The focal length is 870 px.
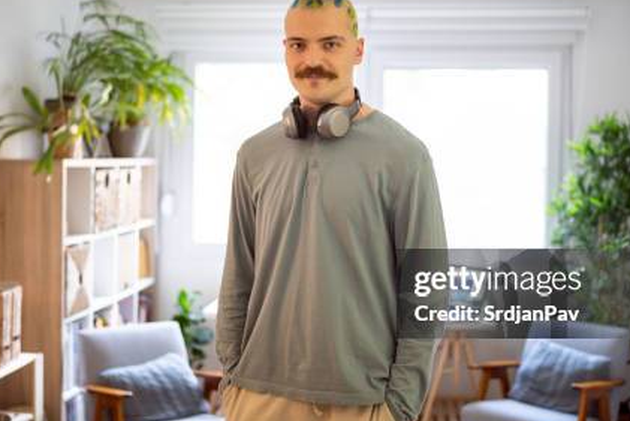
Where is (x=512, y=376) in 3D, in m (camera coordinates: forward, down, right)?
(4.84, 0.92, 1.09)

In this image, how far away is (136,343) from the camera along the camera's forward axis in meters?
3.91

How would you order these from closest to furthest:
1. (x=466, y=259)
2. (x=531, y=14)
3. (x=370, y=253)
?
1. (x=370, y=253)
2. (x=466, y=259)
3. (x=531, y=14)

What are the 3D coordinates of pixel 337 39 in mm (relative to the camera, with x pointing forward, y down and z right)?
(1595, -314, 41)

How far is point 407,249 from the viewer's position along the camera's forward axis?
1589 mm

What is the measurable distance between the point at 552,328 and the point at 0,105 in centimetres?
260

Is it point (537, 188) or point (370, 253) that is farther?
point (537, 188)

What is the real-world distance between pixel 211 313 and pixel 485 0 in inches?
89.7

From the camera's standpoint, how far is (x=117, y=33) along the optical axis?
4.11 metres

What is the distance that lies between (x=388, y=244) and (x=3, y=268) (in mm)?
2592

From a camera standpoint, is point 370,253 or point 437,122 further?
point 437,122

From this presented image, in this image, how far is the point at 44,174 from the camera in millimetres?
3690

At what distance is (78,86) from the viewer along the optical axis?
4112 millimetres

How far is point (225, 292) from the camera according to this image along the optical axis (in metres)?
1.75

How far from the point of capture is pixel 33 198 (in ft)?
12.1

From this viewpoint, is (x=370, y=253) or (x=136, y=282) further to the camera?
(x=136, y=282)

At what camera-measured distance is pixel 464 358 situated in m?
4.93

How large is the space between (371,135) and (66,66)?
3028 millimetres

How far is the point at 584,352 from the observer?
3932 mm

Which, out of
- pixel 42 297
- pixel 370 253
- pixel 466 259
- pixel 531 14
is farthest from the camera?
pixel 531 14

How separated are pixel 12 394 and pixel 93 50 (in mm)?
1659

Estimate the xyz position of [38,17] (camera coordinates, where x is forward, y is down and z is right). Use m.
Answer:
(4.16, -0.93, -1.33)

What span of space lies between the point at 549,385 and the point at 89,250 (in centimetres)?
216
